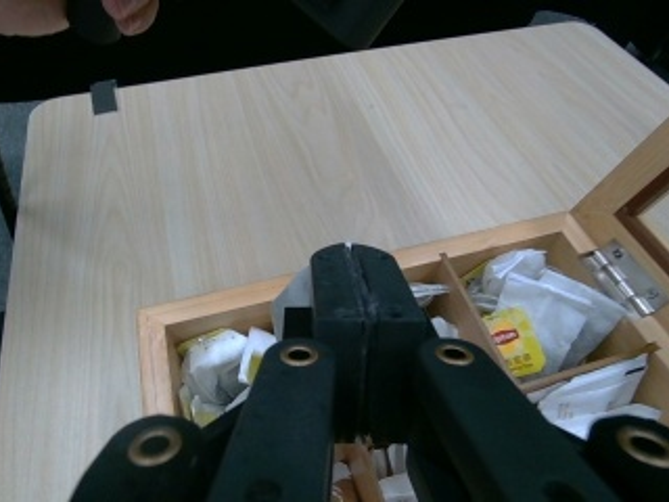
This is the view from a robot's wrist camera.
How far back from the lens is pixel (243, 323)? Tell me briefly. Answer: Maybe 21.5 centimetres.
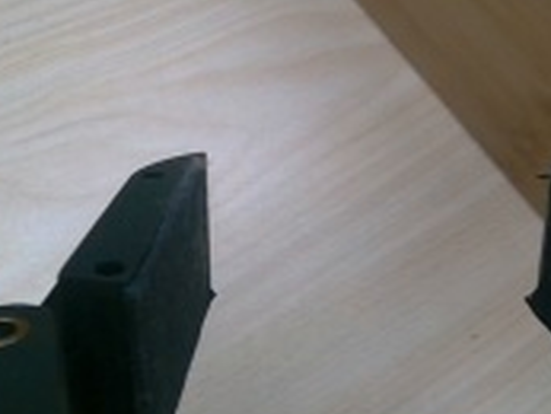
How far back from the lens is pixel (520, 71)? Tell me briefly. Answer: Maybe 15.9 centimetres.
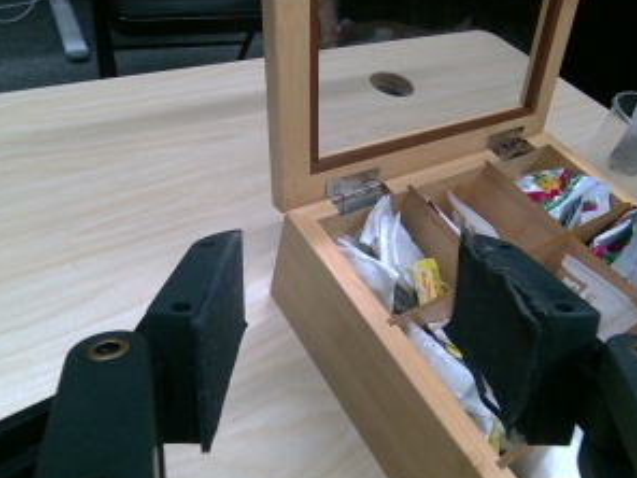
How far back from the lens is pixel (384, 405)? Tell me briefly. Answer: Maybe 21.8 centimetres.
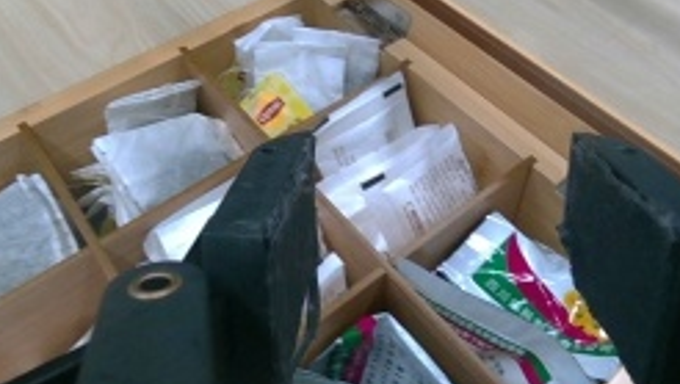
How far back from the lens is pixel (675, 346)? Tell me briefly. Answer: Maybe 7.0 centimetres.
